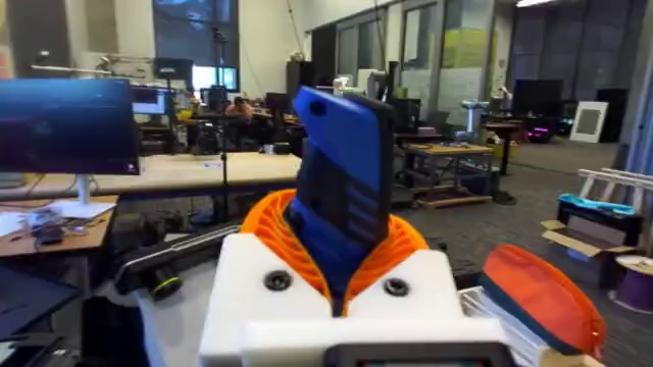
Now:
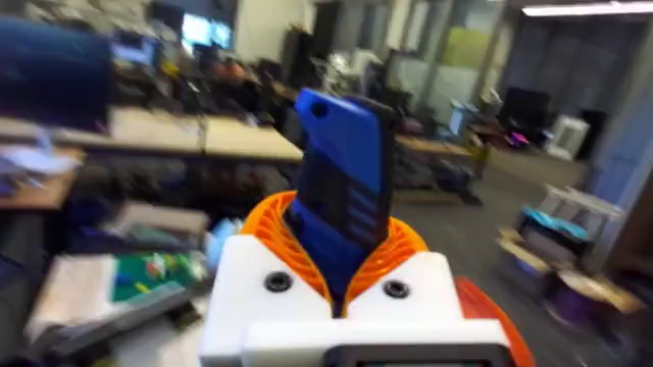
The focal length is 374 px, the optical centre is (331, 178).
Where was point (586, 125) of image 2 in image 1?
[604, 104]
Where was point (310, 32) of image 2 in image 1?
[309, 59]
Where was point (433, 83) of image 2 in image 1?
[439, 87]
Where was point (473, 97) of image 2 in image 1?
[483, 95]
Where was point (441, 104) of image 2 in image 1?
[450, 106]
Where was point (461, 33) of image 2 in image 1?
[458, 33]
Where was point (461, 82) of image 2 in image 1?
[467, 82]
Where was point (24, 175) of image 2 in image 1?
[67, 221]
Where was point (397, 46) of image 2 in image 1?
[396, 58]
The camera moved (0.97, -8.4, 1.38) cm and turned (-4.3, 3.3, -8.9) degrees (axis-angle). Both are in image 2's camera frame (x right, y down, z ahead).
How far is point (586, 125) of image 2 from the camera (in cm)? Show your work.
Same point in image 1: (604, 104)
Lens distortion: small
Corrected for the turn = (604, 104) rotated by (4.3, -3.3, 8.9) degrees = (586, 119)
Disparity in y = 119 - 125 = -6 px, too small to triangulate
Estimated depth ≈ 446.4 cm
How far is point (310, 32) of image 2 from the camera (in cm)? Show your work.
Same point in image 1: (309, 59)
Lens distortion: small
Corrected for the turn = (309, 59) rotated by (4.3, -3.3, 8.9) degrees = (308, 23)
Disparity in y = 23 - 32 = -9 px, too small to triangulate
Estimated depth ≈ 483.3 cm
